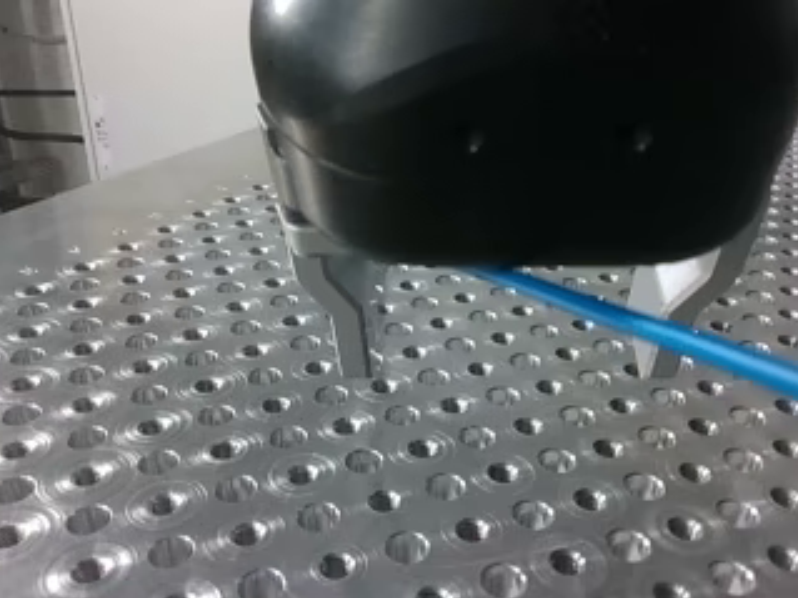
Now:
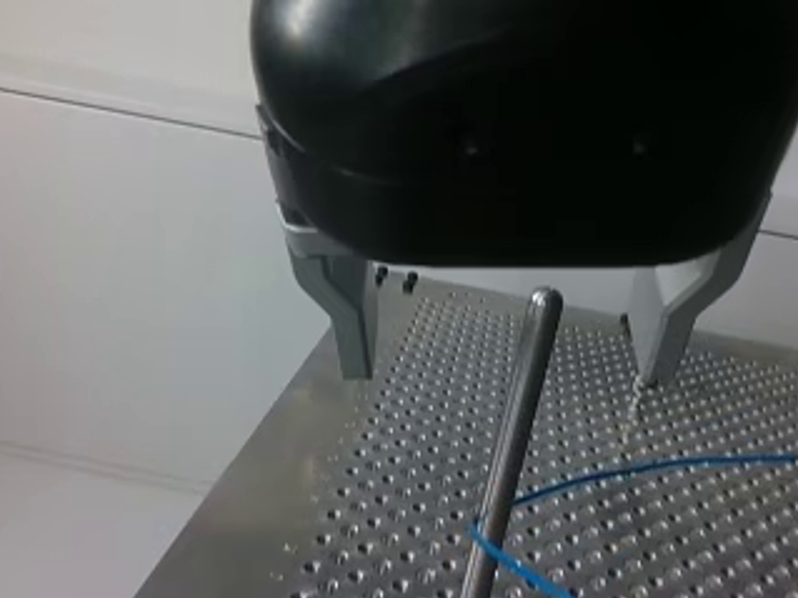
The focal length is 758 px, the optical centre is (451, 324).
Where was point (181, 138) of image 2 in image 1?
out of view
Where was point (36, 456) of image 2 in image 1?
hidden
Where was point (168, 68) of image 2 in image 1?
out of view
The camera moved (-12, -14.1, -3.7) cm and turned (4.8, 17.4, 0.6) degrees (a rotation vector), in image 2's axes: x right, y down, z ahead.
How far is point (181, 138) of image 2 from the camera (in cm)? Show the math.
Same point in image 1: out of view, so can't triangulate
Depth ~ 118.8 cm
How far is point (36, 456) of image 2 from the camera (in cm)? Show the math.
Same point in image 1: hidden, so can't triangulate
Depth ~ 144.3 cm
